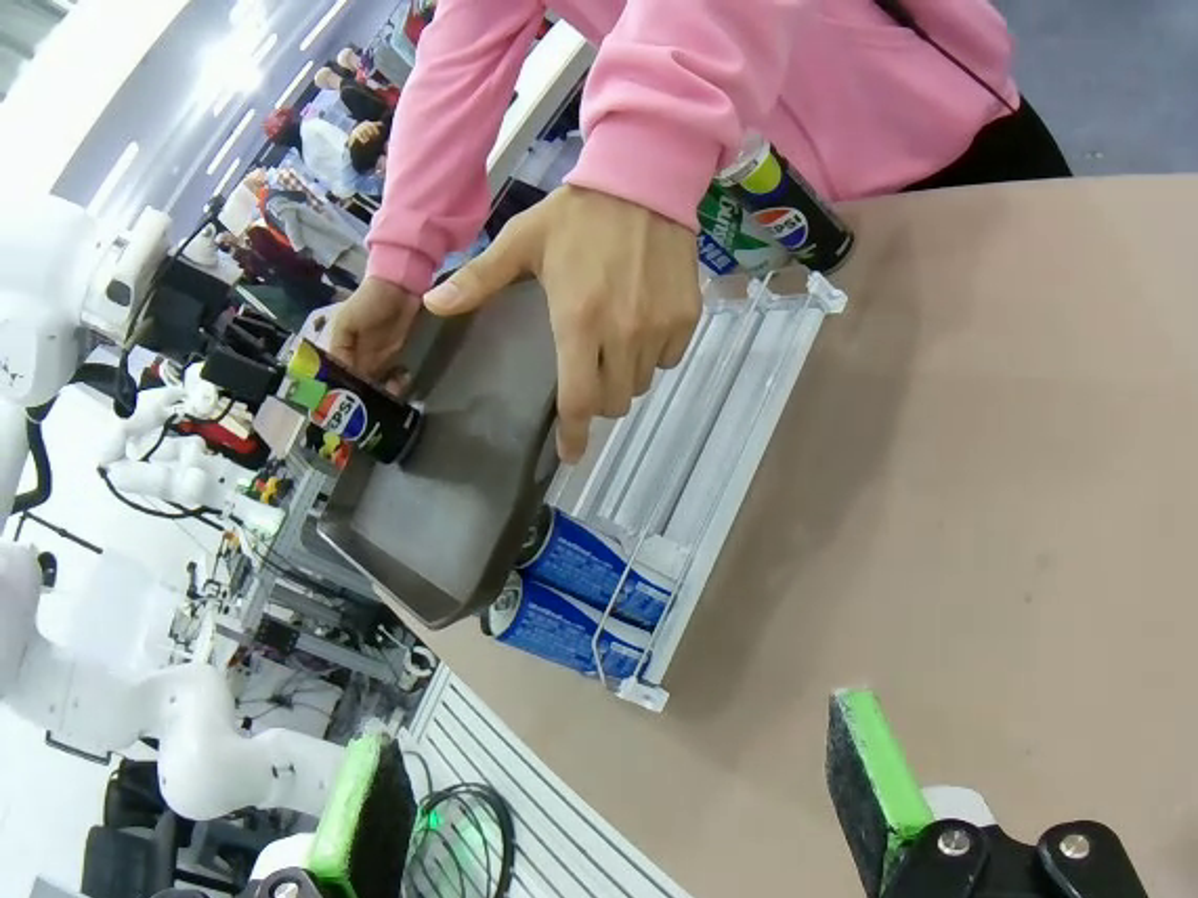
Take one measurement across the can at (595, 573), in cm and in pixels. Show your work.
Physical size ≈ 4.9 cm
Edges: (582, 600), (612, 540)
Apparent size = √((612 − 582)² + (600 − 540)²) = 67 px
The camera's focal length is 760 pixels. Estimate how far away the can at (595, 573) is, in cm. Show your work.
Distance from the camera = focal length × physical size / apparent size = 760 × 4.9 / 67 = 55.6 cm
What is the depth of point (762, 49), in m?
0.422
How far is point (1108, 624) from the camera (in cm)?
36.6
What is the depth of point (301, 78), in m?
3.935
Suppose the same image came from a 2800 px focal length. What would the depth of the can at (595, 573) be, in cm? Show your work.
Distance from the camera = focal length × physical size / apparent size = 2800 × 4.9 / 67 = 204.8 cm
